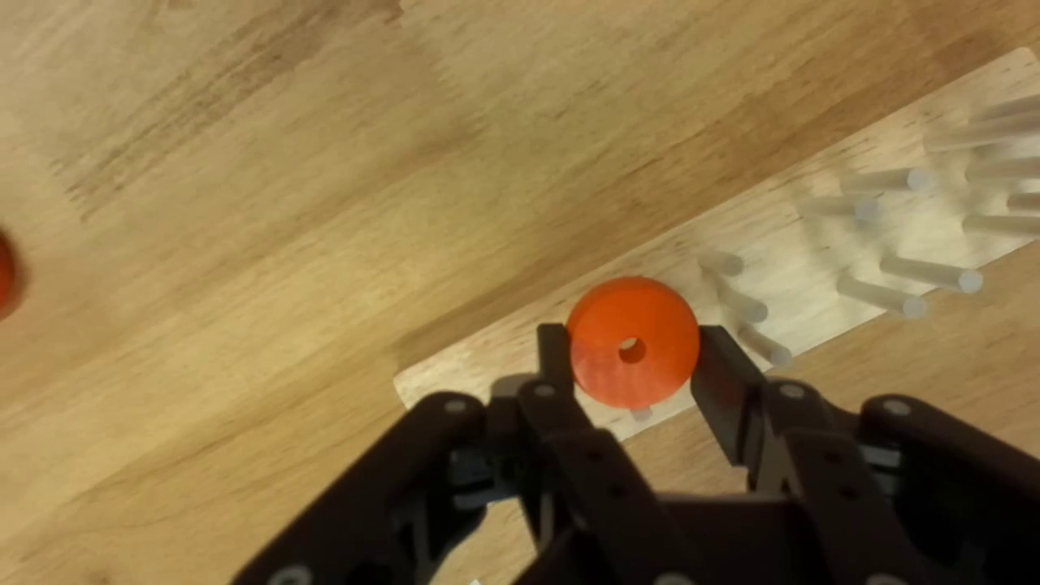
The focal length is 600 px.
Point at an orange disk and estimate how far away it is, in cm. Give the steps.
Position in the image: (633, 322)
Opposite edges: (590, 289), (672, 395)
Size in the image = √((672 − 590)² + (395 − 289)²) = 134 px
True size ≈ 3.7 cm
Distance = focal length × true size / size in the image = 600 × 3.7 / 134 = 16.6 cm
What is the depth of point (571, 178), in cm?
19.4
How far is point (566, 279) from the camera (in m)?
0.199
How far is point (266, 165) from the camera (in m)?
0.198
